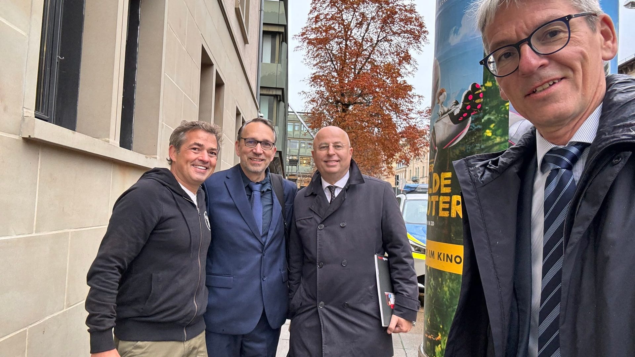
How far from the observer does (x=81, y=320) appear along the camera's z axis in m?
2.81

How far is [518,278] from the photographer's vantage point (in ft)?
4.49

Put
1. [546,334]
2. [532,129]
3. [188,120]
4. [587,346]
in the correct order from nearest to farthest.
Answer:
[587,346]
[546,334]
[532,129]
[188,120]

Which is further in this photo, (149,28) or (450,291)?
(149,28)

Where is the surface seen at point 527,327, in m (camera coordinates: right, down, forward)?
(0.68, 0.49, 1.30)

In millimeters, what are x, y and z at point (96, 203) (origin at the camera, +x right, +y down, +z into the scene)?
(-1643, 183, 2971)

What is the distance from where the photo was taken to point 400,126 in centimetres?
1352

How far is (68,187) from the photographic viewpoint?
255 centimetres

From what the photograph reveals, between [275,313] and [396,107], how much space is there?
11.3m

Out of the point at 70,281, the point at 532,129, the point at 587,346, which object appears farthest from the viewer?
the point at 70,281

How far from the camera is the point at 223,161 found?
855 cm

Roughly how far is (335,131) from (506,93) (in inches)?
64.6

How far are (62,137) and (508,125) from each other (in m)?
3.16

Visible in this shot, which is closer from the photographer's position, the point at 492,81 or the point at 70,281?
the point at 70,281

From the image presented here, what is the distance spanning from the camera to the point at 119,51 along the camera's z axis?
10.7 ft

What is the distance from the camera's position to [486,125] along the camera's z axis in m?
3.29

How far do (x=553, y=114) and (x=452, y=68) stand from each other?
8.23 ft

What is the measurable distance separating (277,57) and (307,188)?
74.1ft

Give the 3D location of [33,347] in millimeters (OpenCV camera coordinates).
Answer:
(-1585, 945, 2232)

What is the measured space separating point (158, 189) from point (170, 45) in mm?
2889

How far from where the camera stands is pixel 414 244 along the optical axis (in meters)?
7.48

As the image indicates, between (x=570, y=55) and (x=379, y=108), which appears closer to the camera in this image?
(x=570, y=55)

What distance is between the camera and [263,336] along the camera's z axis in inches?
105
